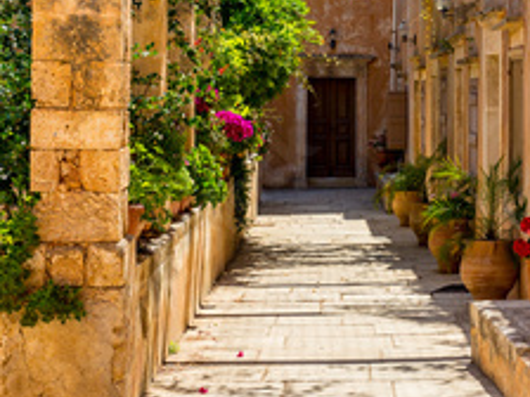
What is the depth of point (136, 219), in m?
6.055
